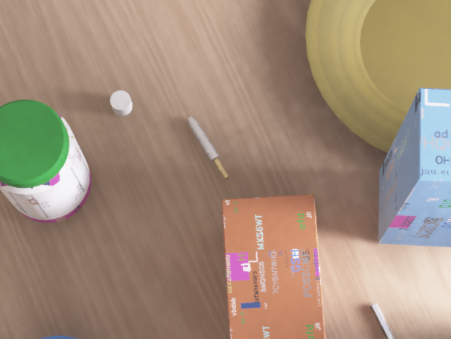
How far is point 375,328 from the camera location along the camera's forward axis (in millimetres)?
838

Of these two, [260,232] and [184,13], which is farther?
[184,13]

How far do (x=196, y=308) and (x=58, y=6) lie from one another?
266 mm

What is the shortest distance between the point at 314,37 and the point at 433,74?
0.098 metres

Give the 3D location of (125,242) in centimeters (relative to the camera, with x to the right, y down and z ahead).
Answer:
(-7.5, 5.5, 85.6)

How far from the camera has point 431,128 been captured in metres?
0.672

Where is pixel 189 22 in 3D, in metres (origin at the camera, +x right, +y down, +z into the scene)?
(-0.028, -0.116, 0.901)

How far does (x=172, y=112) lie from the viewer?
0.882m

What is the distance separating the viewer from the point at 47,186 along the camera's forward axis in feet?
2.508

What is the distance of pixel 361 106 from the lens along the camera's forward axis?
868mm

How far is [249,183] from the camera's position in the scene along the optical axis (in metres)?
0.867

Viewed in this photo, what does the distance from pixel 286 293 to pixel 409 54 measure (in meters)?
0.234

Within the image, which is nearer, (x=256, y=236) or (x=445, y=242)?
(x=256, y=236)

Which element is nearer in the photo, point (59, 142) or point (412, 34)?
point (59, 142)

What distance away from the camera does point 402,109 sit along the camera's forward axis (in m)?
0.876

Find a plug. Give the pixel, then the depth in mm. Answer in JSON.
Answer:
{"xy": [206, 145], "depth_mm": 867}

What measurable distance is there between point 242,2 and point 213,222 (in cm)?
18.0

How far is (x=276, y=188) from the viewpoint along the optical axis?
86.6cm
